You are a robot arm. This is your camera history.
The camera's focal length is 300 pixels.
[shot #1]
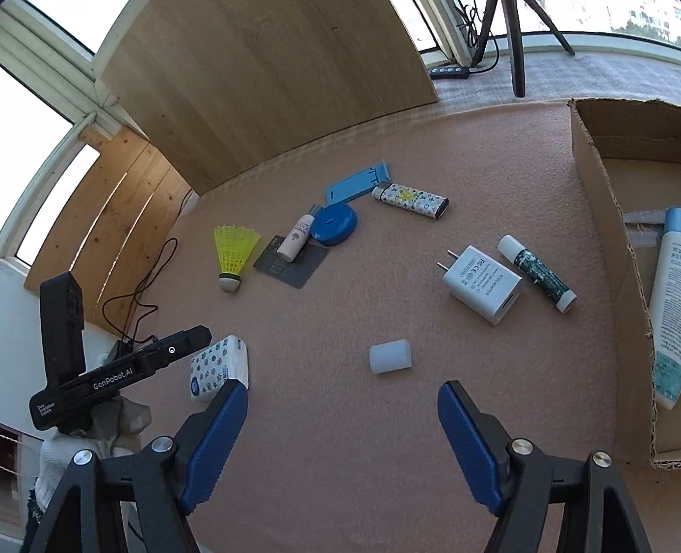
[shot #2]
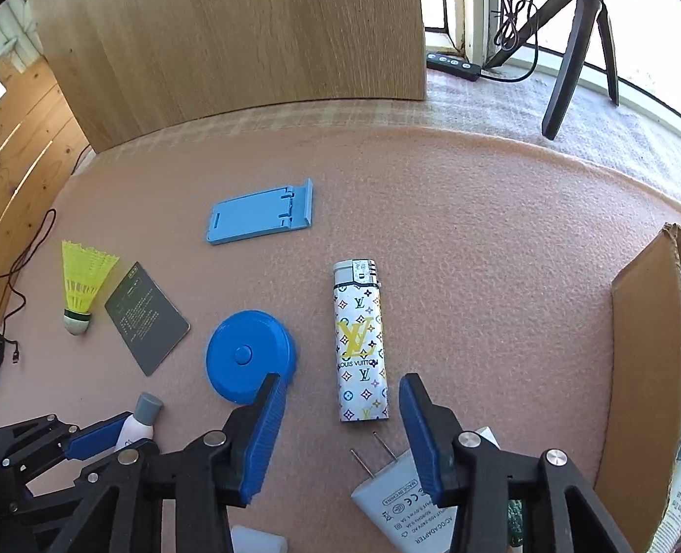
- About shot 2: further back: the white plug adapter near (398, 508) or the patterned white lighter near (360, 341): The patterned white lighter.
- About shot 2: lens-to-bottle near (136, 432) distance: 135 millimetres.
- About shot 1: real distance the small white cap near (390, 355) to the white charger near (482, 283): 80 millimetres.
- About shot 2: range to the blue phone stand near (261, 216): 197 millimetres.
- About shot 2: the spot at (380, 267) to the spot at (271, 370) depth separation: 28 millimetres.
